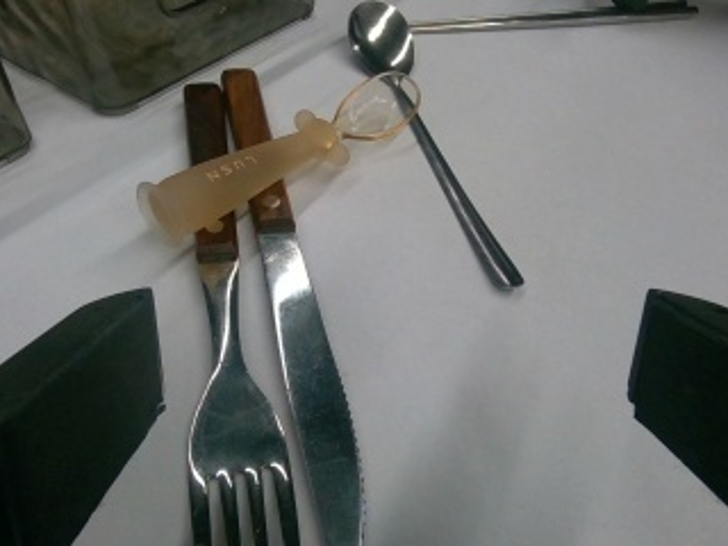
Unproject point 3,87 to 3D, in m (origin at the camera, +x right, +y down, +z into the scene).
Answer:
(-0.125, -0.064, 0.166)

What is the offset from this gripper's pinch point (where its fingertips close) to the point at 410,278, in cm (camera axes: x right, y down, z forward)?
(0.9, -0.6, 5.5)

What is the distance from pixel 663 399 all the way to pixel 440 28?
0.278 meters

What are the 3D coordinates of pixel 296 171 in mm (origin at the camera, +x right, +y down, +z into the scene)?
(-27, -40, 195)

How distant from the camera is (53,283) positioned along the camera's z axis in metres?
0.148

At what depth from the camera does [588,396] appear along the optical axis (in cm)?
15.0

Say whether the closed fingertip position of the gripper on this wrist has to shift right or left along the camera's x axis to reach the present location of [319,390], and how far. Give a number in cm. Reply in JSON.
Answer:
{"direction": "left", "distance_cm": 1.9}

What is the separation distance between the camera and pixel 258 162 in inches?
6.41

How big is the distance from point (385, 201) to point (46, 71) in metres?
0.155

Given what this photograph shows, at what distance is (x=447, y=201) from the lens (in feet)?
0.648

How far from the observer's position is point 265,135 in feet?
0.633

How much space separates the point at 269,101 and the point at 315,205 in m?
0.071

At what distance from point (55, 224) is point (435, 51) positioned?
21.5cm

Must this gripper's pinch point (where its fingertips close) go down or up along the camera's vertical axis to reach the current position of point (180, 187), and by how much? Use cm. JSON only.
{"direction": "up", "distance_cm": 3.3}

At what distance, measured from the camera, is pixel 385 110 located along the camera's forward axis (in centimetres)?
23.4

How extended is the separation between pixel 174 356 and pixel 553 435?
0.359 ft

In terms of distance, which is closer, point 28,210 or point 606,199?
point 28,210

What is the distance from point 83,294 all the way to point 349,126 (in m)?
0.126

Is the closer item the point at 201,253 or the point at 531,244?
the point at 201,253

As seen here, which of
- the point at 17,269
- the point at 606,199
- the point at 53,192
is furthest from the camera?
the point at 606,199

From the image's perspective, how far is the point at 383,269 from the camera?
0.170 m

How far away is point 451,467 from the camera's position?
13.0 centimetres

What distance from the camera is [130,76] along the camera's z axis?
198 mm

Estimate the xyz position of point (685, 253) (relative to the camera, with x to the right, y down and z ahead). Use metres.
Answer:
(0.128, -0.008, 0.198)

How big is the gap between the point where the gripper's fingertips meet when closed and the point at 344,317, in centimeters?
4.4

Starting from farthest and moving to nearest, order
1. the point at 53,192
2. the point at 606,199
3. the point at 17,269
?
the point at 606,199, the point at 53,192, the point at 17,269

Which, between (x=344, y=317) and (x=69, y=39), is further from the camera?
(x=69, y=39)
